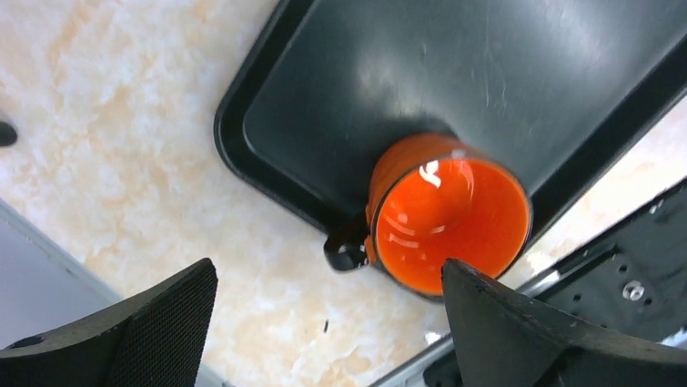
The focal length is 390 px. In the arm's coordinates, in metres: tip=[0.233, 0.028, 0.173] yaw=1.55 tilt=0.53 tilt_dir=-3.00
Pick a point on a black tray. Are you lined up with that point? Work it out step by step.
Black tray: pixel (548, 79)
Where the gripper would land: (347, 173)
Error right in the image ≈ 0.136 m
Error up in the image ≈ 0.069 m
Image right, in the arm's axes = (cos(yaw), sin(yaw)) = (cos(1.55), sin(1.55)) = (0.021, 1.000)
Image up, in the arm's axes = (-sin(yaw), cos(yaw)) = (-1.000, 0.021)
Move = error right × image right + error up × image up = 0.136 × (0.021, 1.000) + 0.069 × (-1.000, 0.021) = (-0.066, 0.137) m
New position = tip + move = (0.233, 0.028) + (-0.066, 0.137) = (0.167, 0.165) m
Distance to move = √((-0.066)² + 0.137²) = 0.152 m
Lined up (within 0.02 m)? 0.152 ≥ 0.02, so no
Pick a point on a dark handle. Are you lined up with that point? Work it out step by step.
Dark handle: pixel (345, 245)
Where the gripper would land: (347, 173)
Error right in the image ≈ 0.002 m
Error up in the image ≈ -0.031 m
Image right, in the arm's axes = (cos(yaw), sin(yaw)) = (cos(1.55), sin(1.55)) = (0.021, 1.000)
Image up, in the arm's axes = (-sin(yaw), cos(yaw)) = (-1.000, 0.021)
Move = error right × image right + error up × image up = 0.002 × (0.021, 1.000) + (-0.031) × (-1.000, 0.021) = (0.031, 0.001) m
New position = tip + move = (0.233, 0.028) + (0.031, 0.001) = (0.264, 0.029) m
Distance to move = √(0.031² + 0.001²) = 0.031 m
Lined up (within 0.02 m)? 0.031 ≥ 0.02, so no
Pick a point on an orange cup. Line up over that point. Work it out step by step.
Orange cup: pixel (446, 211)
Where the gripper would land: (347, 173)
Error right in the image ≈ 0.075 m
Error up in the image ≈ -0.026 m
Image right, in the arm's axes = (cos(yaw), sin(yaw)) = (cos(1.55), sin(1.55)) = (0.021, 1.000)
Image up, in the arm's axes = (-sin(yaw), cos(yaw)) = (-1.000, 0.021)
Move = error right × image right + error up × image up = 0.075 × (0.021, 1.000) + (-0.026) × (-1.000, 0.021) = (0.028, 0.074) m
New position = tip + move = (0.233, 0.028) + (0.028, 0.074) = (0.261, 0.102) m
Distance to move = √(0.028² + 0.074²) = 0.079 m
Lined up before the move (within 0.02 m)? 0.079 ≥ 0.02, so no
